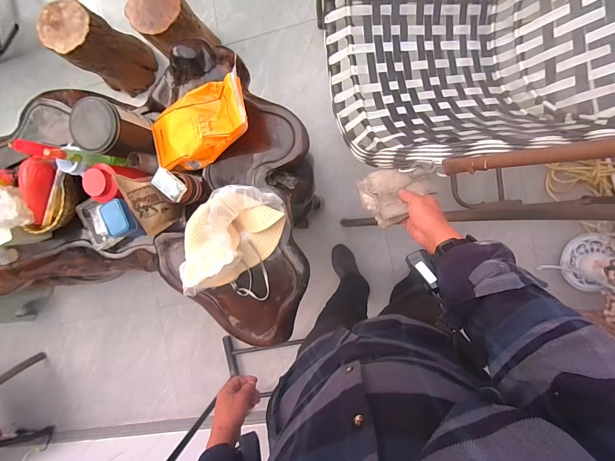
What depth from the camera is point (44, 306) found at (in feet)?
5.325

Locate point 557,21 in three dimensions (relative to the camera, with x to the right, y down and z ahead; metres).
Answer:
(0.622, -0.523, 0.734)

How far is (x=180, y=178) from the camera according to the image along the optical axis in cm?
71.1

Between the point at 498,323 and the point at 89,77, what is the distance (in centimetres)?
203.8

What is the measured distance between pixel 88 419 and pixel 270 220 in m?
1.718

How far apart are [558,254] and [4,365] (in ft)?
9.124

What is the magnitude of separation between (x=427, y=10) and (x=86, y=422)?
7.596 feet

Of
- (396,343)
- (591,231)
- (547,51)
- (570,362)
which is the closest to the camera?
(570,362)

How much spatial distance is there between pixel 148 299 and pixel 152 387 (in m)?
0.474

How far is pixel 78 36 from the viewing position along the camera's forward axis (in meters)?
1.080

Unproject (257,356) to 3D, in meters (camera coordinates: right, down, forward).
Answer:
(-0.243, 0.610, 1.426)

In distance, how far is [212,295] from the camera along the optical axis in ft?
2.543

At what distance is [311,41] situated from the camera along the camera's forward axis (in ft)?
4.337

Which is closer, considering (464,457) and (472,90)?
(464,457)

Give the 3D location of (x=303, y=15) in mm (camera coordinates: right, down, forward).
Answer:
(-18, -960, 1314)

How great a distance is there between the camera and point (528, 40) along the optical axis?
784mm

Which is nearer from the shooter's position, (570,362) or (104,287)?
(570,362)

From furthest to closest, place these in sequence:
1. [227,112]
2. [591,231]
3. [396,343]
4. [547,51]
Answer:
[591,231] > [547,51] > [227,112] > [396,343]

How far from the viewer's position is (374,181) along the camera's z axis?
2.089 ft

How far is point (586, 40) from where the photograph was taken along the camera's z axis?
696mm

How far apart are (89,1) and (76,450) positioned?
7.093 feet

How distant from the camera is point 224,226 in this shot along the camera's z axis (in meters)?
0.671

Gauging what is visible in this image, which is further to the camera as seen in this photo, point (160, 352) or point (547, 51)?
point (160, 352)
